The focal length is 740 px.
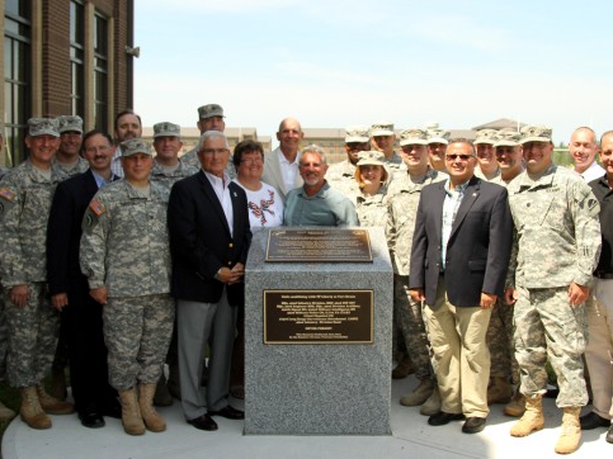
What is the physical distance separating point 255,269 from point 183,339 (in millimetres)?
814

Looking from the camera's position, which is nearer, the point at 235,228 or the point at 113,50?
the point at 235,228

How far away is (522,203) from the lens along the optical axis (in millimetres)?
5058

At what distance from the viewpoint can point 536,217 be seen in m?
4.97

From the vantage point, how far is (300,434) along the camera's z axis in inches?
202

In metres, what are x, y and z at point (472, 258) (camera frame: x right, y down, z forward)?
(1.16, 0.20, 5.08)

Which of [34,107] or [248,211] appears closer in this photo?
[248,211]

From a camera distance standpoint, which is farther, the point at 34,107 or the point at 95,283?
the point at 34,107

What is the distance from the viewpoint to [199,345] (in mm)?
5377

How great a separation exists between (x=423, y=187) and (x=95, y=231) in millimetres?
2440

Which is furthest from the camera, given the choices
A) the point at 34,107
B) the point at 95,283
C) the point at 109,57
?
the point at 109,57

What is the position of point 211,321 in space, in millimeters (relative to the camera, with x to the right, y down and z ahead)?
(-699, 677, 5460)

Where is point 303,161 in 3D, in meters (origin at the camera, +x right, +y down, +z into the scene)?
(-0.02, -0.53, 5.71)

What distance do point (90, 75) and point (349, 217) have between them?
982 cm

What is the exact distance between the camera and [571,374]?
4.98 meters

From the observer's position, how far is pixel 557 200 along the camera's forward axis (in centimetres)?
492

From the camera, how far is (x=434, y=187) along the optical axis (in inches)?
211

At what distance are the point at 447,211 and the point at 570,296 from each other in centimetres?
103

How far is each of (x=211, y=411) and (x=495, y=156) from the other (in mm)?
2984

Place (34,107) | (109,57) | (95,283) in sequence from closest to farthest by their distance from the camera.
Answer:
(95,283), (34,107), (109,57)

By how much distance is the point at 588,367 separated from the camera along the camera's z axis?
529cm

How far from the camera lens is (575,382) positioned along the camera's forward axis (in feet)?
16.3

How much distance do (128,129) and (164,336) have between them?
2.13 meters
